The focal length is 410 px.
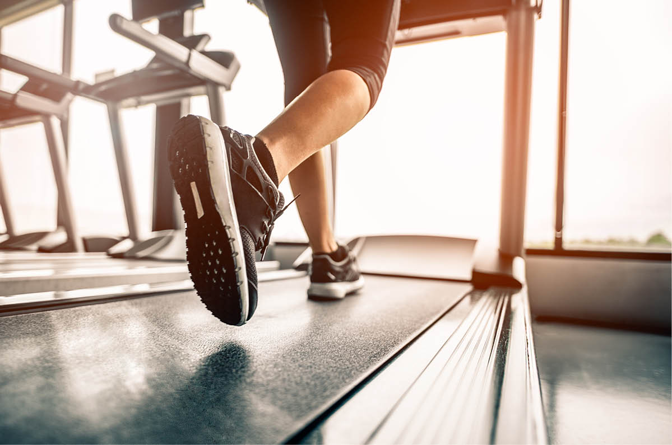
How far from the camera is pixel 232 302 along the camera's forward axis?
24.5 inches

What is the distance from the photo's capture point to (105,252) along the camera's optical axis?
2.75 meters

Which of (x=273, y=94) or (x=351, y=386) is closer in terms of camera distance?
(x=351, y=386)

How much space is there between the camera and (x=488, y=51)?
2121 millimetres

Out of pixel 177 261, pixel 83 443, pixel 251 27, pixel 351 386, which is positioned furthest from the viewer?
pixel 251 27

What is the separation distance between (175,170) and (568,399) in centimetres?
105

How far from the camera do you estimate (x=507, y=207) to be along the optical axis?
5.92 feet

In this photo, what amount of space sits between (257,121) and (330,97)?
1.81 m

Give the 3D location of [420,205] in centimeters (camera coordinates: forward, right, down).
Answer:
(260, 53, -11)

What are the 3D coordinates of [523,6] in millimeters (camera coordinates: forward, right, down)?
(1754, 797, -919)

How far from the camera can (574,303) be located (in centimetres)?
188

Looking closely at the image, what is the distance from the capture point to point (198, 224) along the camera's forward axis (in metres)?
0.62

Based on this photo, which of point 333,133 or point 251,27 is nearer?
point 333,133

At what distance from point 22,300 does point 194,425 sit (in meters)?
0.74

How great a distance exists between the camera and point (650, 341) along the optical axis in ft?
5.25

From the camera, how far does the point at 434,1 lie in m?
1.80

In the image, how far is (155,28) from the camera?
2730 mm

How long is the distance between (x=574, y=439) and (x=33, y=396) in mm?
905

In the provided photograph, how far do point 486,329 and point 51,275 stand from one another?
3.86 ft

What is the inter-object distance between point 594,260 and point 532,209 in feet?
1.20

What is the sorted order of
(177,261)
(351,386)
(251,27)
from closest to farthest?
1. (351,386)
2. (177,261)
3. (251,27)

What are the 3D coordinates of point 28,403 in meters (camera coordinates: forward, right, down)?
(0.39, -0.29, 0.17)

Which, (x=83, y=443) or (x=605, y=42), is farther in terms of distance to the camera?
(x=605, y=42)
